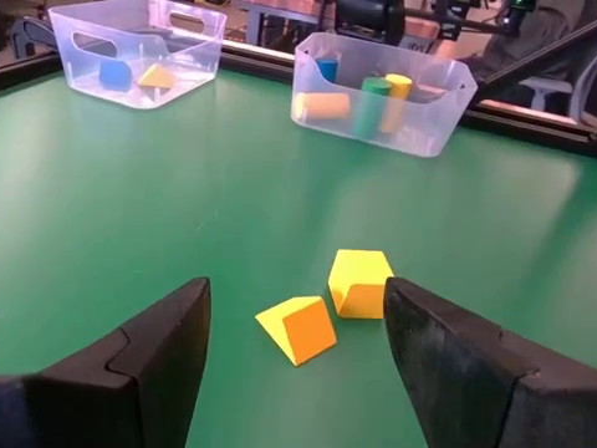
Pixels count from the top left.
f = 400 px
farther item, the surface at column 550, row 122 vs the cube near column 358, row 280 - the surface at column 550, row 122
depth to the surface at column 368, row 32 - 538 mm
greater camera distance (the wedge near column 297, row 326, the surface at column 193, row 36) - the surface at column 193, row 36
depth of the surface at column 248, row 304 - 245 mm
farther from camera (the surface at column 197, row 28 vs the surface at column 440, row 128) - the surface at column 197, row 28
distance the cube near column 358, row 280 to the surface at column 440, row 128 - 278 mm
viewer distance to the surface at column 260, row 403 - 196 mm
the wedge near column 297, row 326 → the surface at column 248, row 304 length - 42 mm
